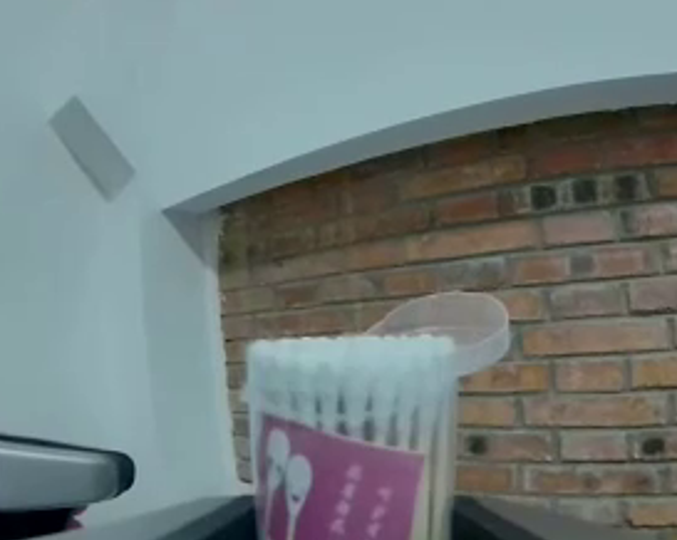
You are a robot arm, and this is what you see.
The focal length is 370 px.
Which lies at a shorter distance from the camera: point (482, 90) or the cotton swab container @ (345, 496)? the cotton swab container @ (345, 496)
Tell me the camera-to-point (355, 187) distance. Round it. Point (355, 187) sits about 74 cm away.
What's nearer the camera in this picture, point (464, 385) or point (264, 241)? The closer one is point (464, 385).
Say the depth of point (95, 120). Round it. The depth is 70 cm.
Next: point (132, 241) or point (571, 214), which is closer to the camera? Looks like point (571, 214).
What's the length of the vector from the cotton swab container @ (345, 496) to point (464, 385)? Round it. The distance is about 59 cm.
